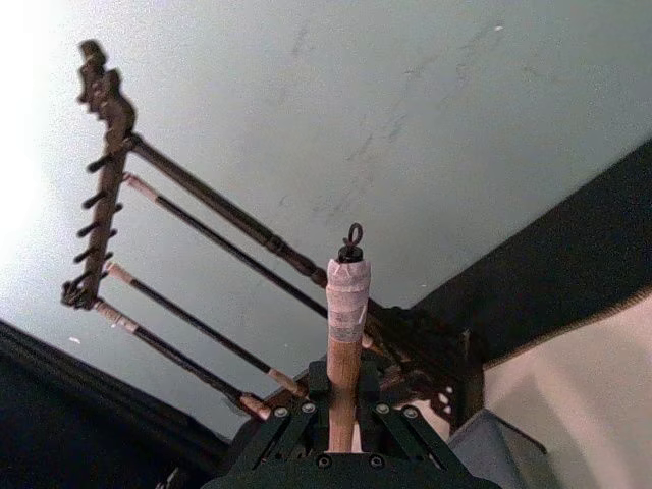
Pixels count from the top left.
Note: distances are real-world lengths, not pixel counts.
The point at (576,257) and the point at (223,122) sit about thirty-seven centimetres from each other.
The point at (382,425) and the point at (370,117) sit about thirty-two centimetres from each other.
The point at (23,251) and the point at (140,474) sit about sixty centimetres from each other.
Between the point at (140,474) and the point at (370,117), the nearer to the camera turns out to be the point at (370,117).
Along the camera's viewing axis, the point at (382,425) is thirteen centimetres out.
